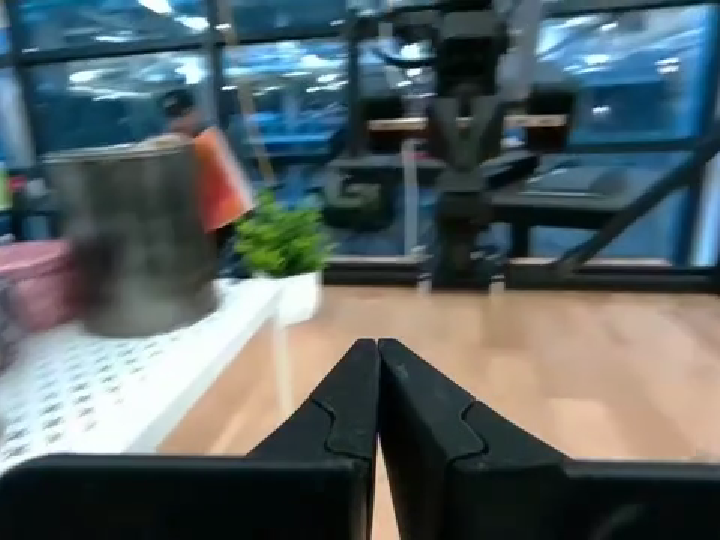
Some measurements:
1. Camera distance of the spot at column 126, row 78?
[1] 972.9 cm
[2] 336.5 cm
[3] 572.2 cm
2
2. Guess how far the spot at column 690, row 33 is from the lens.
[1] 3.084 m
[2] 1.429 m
1
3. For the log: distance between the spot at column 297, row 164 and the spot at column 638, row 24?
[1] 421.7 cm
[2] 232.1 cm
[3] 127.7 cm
2
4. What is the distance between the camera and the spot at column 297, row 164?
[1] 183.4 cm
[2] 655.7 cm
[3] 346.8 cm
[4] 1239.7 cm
3
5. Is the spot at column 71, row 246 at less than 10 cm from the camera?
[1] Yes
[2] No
2
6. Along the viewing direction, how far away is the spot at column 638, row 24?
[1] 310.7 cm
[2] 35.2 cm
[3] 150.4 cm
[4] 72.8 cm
1
